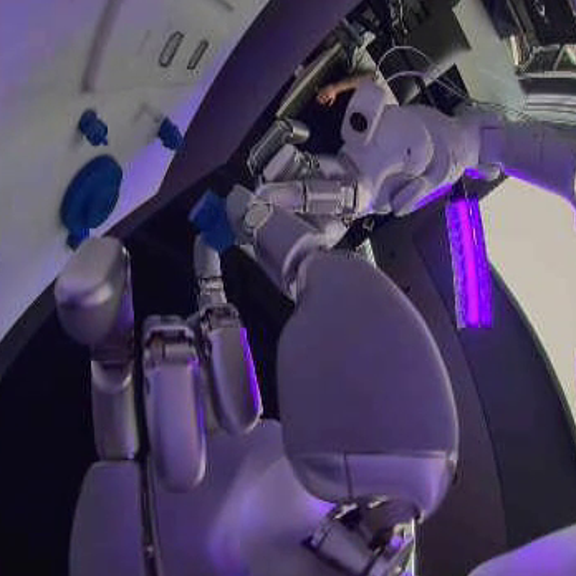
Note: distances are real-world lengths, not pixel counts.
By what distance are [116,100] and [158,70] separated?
0.03 m

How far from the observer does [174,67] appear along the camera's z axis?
12.3 cm

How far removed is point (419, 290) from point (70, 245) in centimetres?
255.8

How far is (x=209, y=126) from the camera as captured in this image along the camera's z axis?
301mm

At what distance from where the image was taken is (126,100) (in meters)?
0.11

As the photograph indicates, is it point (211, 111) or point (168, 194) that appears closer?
point (211, 111)

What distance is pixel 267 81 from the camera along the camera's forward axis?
0.37m

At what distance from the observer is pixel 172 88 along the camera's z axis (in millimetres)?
149

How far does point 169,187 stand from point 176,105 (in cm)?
18.3

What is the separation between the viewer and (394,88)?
995 millimetres

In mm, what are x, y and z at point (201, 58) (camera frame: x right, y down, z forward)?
(-70, -161, 144)

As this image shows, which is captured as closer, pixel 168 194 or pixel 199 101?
pixel 199 101

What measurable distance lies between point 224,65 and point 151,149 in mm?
112

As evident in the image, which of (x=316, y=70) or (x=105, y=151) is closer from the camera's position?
(x=105, y=151)

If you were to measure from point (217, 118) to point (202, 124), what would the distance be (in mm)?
42

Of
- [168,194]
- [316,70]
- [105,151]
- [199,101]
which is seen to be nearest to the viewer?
[105,151]

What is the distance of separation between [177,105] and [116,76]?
0.11m

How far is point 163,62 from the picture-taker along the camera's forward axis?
0.352 feet

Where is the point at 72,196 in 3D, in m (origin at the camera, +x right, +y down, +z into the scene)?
(-0.152, -0.055, 0.105)

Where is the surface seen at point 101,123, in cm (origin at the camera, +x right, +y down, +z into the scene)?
(-11.2, -8.3, 9.1)

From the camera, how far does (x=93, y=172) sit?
11.3cm

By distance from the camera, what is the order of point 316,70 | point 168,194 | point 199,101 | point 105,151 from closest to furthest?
point 105,151 < point 199,101 < point 168,194 < point 316,70

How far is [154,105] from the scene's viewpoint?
14.3 centimetres
